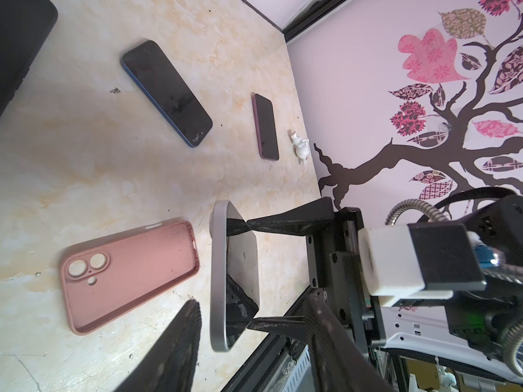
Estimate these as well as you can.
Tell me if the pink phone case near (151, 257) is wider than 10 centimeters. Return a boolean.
false
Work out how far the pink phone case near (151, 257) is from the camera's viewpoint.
about 27.3 centimeters
